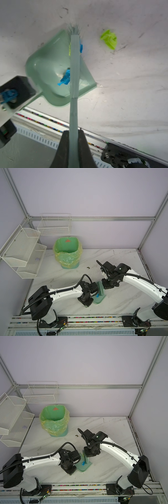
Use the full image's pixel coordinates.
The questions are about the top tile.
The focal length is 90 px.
Between the yellow-green wad located at (x=109, y=39) and the dustpan located at (x=47, y=73), the one lying at greater depth is the dustpan.
The longest measurement of the yellow-green wad located at (x=109, y=39) is around four centimetres.
